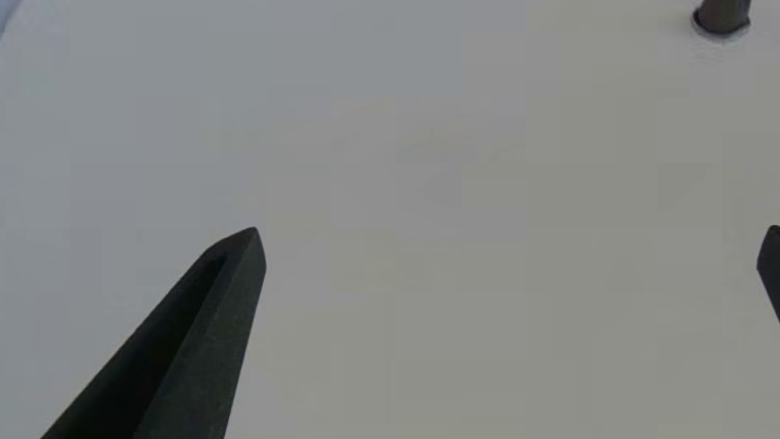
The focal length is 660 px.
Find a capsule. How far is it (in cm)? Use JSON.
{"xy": [724, 6], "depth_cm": 39.6}
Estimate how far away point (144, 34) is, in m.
0.439
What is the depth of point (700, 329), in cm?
29.7
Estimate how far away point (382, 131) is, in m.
0.376
